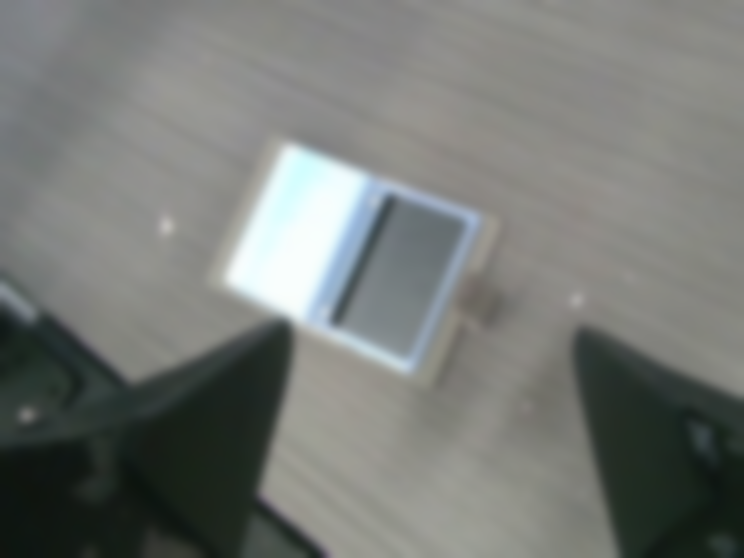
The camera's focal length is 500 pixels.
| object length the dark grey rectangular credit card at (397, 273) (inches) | 3 |
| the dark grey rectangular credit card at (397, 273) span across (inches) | 2 |
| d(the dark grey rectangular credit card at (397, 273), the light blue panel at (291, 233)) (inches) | 3 |
